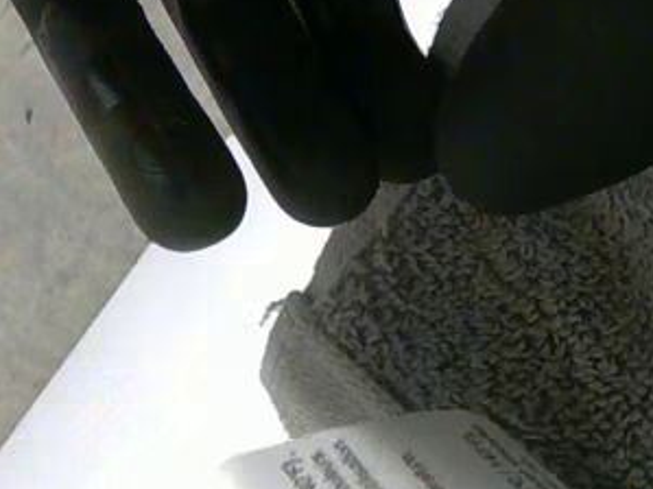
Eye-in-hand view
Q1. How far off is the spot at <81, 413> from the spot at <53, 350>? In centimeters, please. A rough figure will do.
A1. 9

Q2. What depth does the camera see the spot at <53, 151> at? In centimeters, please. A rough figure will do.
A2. 51

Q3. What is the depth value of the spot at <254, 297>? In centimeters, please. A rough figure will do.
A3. 36

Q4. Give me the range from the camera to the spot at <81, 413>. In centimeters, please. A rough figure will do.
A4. 45

